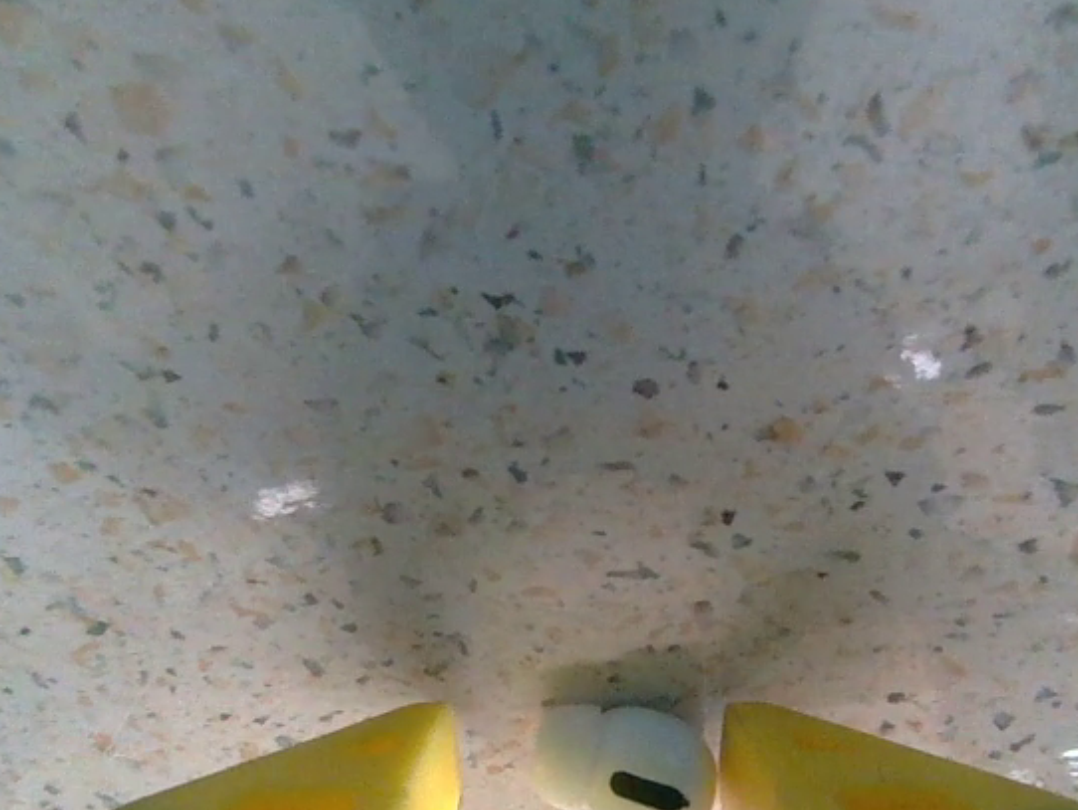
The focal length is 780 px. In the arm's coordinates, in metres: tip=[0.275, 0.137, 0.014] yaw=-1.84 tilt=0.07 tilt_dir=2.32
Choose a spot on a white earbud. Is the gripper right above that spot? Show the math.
White earbud: at (625, 771)
Going straight down, the gripper lands at: (589, 743)
Error right in the picture: about 0.004 m
Error up in the picture: about 0.001 m
Picture right, in the arm's axes = (cos(yaw), sin(yaw)) = (cos(-1.84), sin(-1.84)) = (-0.266, -0.964)
Picture up, in the arm's axes = (-sin(yaw), cos(yaw)) = (0.964, -0.266)
Move = error right * picture right + error up * picture up = 0.004 * (-0.266, -0.964) + 0.001 * (0.964, -0.266) = (0.000, -0.004) m
Target = tip + move = (0.275, 0.137) + (0.000, -0.004) = (0.275, 0.133) m
Distance to move = sqrt(0.000^2 + (-0.004)^2) = 0.004 m
Lined up (within 0.02 m)? 0.004 < 0.02, so yes
